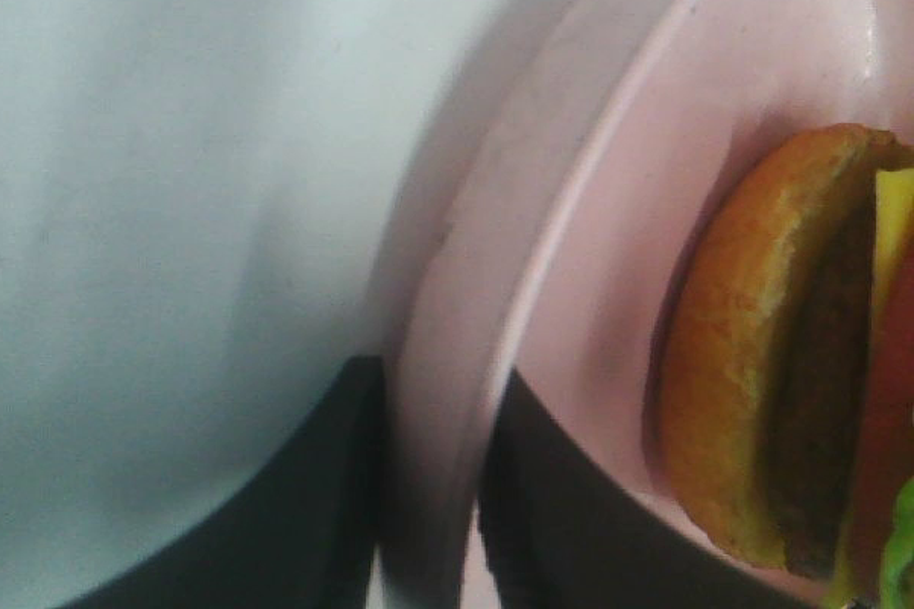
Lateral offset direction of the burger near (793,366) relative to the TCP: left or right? With respect to the fingers, the burger near (793,366) is located on the right.
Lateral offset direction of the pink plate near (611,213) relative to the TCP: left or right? With respect to the fingers, the pink plate near (611,213) is located on the right.
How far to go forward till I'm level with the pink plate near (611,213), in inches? The approach-axis offset between the TCP and the pink plate near (611,213) is 1.0 inches.
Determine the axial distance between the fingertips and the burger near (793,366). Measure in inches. The remaining forward travel before the fingers are even with the burger near (793,366) is 0.8 inches.
